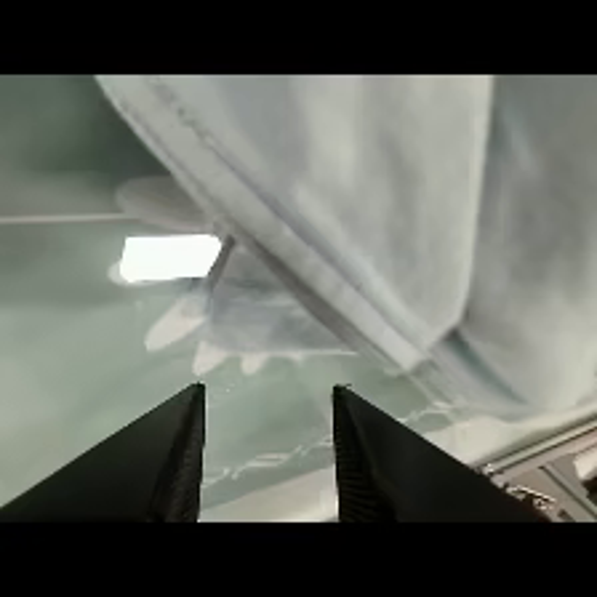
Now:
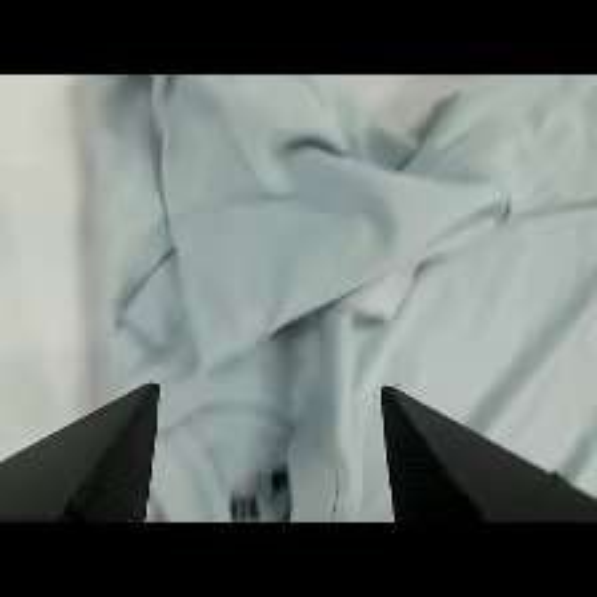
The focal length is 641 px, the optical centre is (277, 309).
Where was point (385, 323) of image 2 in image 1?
out of view
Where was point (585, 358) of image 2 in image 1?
out of view
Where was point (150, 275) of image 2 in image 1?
out of view
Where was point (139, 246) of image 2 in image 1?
out of view
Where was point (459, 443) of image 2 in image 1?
on the gripper
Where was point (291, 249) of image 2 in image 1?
out of view
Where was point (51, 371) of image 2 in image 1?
out of view
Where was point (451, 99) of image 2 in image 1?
out of view
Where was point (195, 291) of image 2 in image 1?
out of view
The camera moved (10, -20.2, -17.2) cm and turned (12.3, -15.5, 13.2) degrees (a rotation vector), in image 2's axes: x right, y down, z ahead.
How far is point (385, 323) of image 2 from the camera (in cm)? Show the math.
In image 1: out of view, so can't triangulate
Estimated depth ≈ 33.9 cm
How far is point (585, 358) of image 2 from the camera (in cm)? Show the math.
In image 1: out of view, so can't triangulate
Estimated depth ≈ 41.1 cm
